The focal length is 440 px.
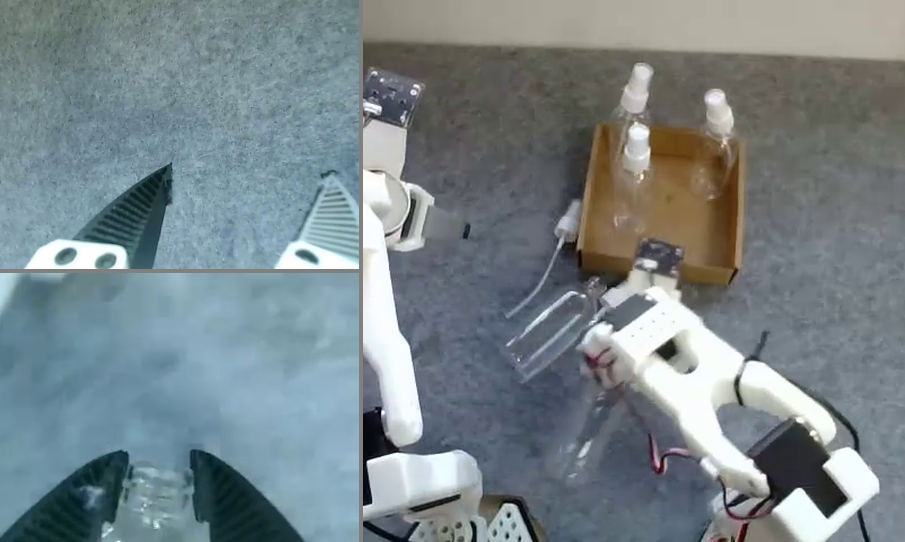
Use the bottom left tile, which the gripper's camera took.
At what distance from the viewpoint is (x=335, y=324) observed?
0.334ft

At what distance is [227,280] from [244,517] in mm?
53

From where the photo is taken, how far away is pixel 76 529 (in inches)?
3.72

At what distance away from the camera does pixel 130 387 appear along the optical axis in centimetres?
11.3

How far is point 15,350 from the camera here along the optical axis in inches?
4.36

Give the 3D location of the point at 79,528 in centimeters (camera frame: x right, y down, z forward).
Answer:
(-2.1, 2.5, 9.5)

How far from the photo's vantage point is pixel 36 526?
0.09 metres

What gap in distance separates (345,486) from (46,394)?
8.3 cm

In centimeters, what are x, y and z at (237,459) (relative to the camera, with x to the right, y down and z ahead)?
(1.5, 1.4, 11.9)

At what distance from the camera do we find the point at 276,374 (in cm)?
10.8

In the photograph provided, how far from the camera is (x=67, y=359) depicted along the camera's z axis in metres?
0.11

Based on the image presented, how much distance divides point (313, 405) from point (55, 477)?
0.07 m

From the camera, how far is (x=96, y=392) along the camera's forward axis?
4.49 inches

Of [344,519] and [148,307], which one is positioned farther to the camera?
[344,519]

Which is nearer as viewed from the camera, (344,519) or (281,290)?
(281,290)

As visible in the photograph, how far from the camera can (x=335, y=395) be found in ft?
0.36

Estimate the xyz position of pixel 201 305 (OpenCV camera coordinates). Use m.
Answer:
(0.005, -0.024, 0.102)

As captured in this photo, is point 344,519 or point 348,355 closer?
point 348,355

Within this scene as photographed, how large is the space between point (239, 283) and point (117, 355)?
3.4 cm

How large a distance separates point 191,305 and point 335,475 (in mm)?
59
